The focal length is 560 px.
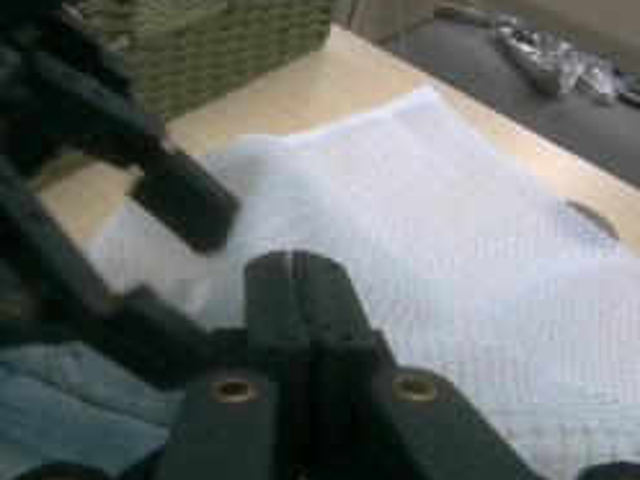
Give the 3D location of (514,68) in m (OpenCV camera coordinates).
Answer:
(0.627, -0.562, 1.968)

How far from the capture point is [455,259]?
1.169 feet

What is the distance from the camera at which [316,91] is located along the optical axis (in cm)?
45.6

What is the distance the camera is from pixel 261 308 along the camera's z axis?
3.62 inches

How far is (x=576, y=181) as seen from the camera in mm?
443

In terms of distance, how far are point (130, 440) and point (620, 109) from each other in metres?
2.110

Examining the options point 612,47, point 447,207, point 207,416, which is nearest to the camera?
point 207,416

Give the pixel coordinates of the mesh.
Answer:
[491,246]

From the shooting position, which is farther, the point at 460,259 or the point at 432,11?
the point at 432,11

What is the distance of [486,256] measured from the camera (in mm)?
365

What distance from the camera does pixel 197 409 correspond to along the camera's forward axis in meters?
0.065

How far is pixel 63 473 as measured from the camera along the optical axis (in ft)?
0.186

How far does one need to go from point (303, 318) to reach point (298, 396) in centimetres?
1.3

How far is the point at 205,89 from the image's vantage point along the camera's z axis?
40.0 cm

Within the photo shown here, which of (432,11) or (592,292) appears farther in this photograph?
(432,11)

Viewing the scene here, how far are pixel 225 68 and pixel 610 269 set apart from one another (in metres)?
0.289

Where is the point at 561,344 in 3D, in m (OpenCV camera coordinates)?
(0.131, 0.058, 0.330)

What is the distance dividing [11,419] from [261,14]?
0.321m
